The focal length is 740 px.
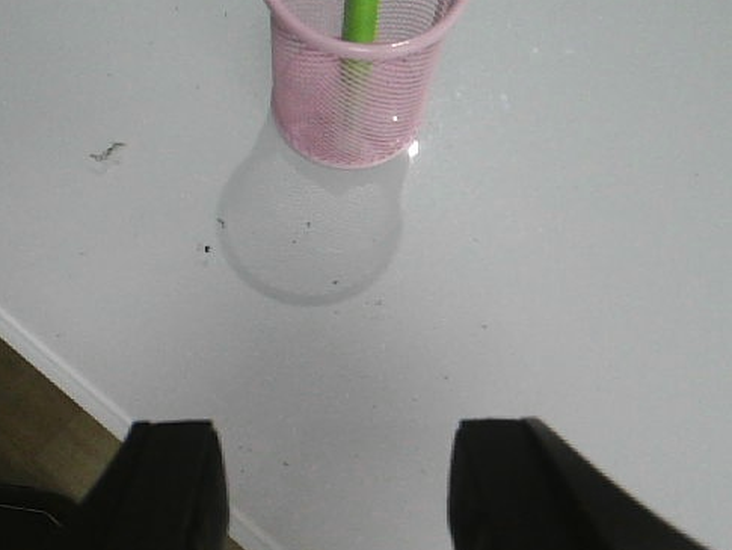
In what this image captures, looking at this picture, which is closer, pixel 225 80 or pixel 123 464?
pixel 123 464

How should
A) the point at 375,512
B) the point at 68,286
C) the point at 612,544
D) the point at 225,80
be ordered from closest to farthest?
the point at 612,544, the point at 375,512, the point at 68,286, the point at 225,80

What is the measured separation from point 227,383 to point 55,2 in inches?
9.44

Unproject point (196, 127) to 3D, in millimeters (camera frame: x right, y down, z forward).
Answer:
(-89, -78, 389)

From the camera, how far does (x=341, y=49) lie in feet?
0.98

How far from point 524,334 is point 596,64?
0.567ft

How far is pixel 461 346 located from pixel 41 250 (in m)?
0.21

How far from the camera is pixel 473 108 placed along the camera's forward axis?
41.4 cm

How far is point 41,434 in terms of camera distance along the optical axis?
99.3 cm

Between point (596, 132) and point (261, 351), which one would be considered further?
point (596, 132)

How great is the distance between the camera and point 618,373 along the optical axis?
366 mm

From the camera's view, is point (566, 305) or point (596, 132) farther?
point (596, 132)

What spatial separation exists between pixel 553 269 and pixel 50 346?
247mm

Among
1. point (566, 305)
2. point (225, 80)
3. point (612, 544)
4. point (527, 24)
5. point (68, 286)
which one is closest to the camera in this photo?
point (612, 544)

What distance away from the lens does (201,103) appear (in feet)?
1.30

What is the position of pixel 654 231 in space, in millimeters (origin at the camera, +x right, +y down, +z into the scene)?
(149, -22, 398)

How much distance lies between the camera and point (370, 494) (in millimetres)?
329

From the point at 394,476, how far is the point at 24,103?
0.27 metres

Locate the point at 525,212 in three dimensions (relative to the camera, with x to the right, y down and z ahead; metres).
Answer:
(0.083, -0.033, 0.393)

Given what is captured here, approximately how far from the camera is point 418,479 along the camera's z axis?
13.14 inches

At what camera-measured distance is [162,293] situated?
0.35 m

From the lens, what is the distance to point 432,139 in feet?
1.32

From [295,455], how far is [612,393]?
0.15 m
